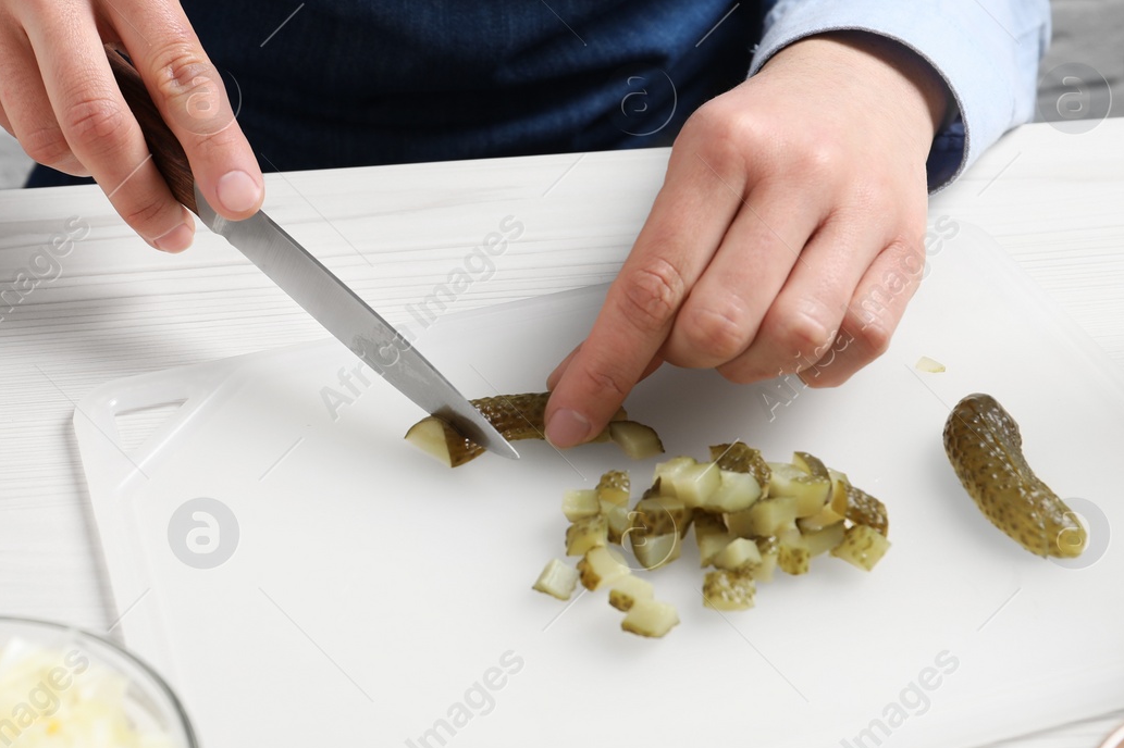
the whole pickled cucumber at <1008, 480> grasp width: 1.9 centimetres.
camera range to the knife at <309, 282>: 54.9 centimetres.
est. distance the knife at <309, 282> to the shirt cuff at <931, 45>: 24.3 centimetres.
